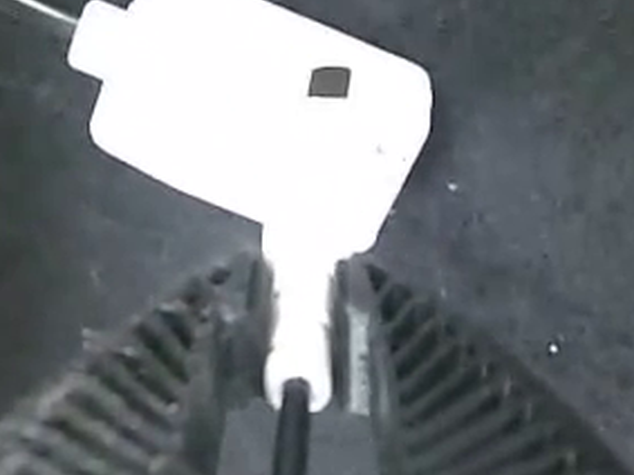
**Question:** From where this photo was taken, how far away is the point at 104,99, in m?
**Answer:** Looks like 0.161 metres.

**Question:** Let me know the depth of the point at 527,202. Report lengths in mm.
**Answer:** Estimated at 178 millimetres.

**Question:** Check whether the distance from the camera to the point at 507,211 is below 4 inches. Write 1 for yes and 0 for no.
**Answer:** 0

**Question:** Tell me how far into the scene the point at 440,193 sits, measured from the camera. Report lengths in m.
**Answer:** It's roughly 0.179 metres from the lens.

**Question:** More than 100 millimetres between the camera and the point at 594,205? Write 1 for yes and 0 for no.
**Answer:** 1

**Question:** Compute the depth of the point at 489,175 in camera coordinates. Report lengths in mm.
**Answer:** The camera is 176 millimetres from the point at 489,175.

